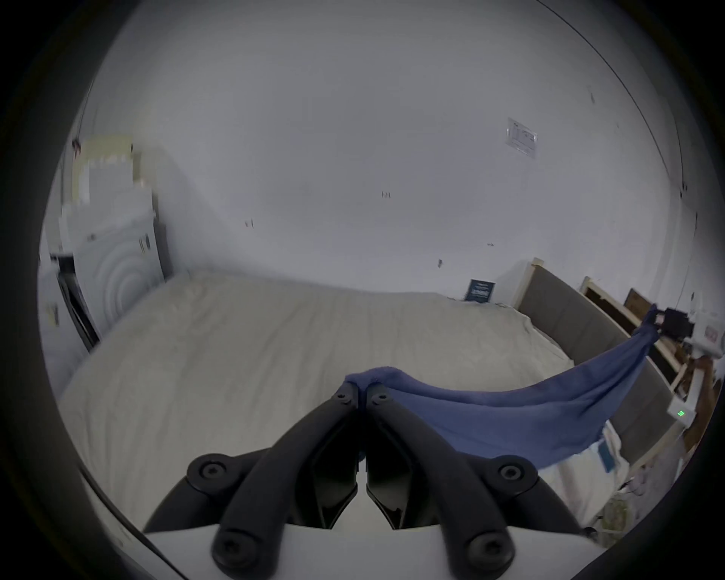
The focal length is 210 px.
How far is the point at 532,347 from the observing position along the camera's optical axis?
0.75 metres

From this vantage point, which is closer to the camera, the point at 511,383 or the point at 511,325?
the point at 511,383

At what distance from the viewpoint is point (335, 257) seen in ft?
3.39

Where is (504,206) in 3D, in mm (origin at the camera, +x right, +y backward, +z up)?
(743, -913, 445)

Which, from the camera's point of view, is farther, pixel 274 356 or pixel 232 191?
pixel 232 191

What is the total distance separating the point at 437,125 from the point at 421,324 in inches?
35.37

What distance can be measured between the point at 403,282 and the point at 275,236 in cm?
68.9

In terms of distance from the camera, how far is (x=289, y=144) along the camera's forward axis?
2.527ft

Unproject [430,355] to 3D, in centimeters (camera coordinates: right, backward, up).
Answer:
(23.2, -69.3, -22.3)

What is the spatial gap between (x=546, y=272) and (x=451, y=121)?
92.2cm

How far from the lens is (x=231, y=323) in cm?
66.9

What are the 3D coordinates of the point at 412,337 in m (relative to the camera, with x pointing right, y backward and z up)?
(0.182, -0.768, -0.174)

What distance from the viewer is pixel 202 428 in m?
0.34

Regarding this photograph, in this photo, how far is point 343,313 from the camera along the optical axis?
2.782 feet

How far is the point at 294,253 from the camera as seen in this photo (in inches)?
40.03

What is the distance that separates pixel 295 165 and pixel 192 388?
3.049 feet

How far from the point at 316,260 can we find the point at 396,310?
45.7 centimetres

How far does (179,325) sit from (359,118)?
43.25 inches

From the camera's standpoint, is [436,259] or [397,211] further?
[436,259]

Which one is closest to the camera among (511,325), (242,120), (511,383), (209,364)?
(209,364)

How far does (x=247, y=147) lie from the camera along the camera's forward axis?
75.5cm

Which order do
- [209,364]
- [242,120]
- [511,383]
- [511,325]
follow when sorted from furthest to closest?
[511,325] > [242,120] > [511,383] > [209,364]

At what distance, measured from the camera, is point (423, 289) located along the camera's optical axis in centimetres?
113.0
